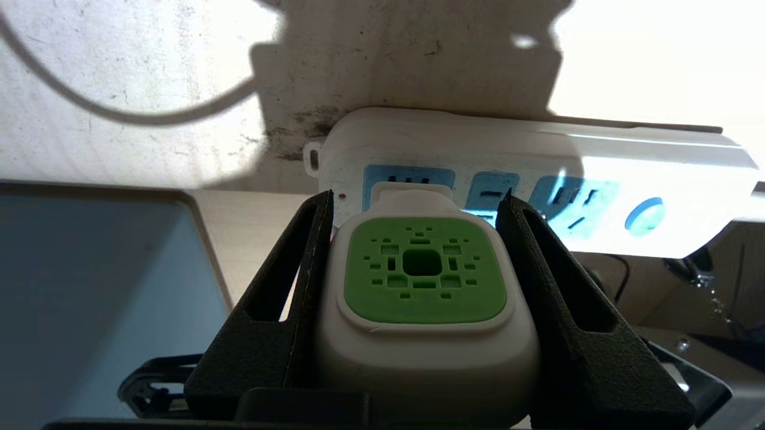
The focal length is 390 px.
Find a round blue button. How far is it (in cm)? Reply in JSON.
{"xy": [646, 215], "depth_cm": 15.6}
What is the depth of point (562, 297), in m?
0.079
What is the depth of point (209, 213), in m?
1.268
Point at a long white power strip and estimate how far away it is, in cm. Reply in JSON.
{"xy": [638, 190], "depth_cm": 14.8}
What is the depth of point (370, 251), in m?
0.089
